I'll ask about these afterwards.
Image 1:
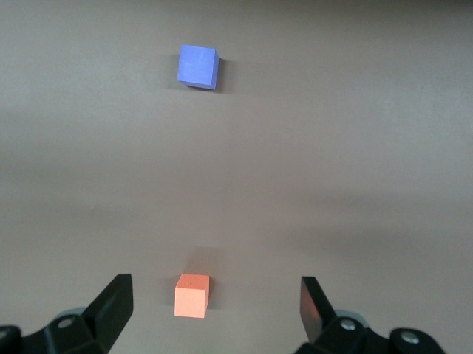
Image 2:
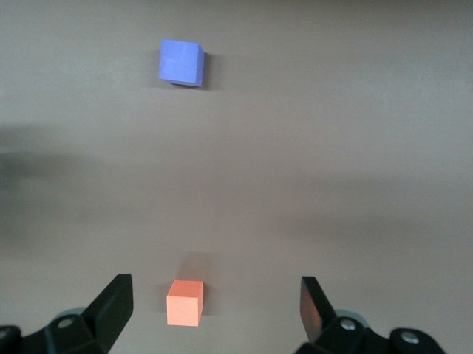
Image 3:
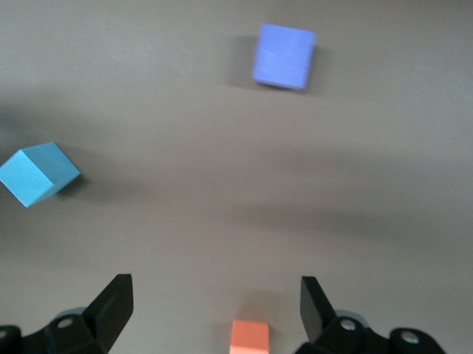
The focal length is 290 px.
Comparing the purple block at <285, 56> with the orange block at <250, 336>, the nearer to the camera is the purple block.
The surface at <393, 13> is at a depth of 357 millimeters.
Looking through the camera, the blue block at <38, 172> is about 381 millimeters away.
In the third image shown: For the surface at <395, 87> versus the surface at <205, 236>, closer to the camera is the surface at <395, 87>.
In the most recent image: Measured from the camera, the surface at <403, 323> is 477 millimeters away.
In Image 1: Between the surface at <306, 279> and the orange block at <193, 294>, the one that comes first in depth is the surface at <306, 279>.
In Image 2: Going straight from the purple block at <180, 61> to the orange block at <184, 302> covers 436 millimeters.
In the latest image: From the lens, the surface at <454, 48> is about 363 millimeters away.
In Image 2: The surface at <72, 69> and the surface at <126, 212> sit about 283 millimeters from each other.
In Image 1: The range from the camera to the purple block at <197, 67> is 489 millimeters.
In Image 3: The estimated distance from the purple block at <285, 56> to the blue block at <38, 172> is 351 millimeters.
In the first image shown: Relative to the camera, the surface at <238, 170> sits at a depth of 579 millimeters.
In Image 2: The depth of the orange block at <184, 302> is 547 millimeters.
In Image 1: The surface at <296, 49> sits 534 millimeters from the camera.
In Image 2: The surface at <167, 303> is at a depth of 547 millimeters.
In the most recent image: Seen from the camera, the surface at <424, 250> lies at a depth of 439 millimeters.
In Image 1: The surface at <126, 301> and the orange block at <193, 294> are 459 millimeters apart.
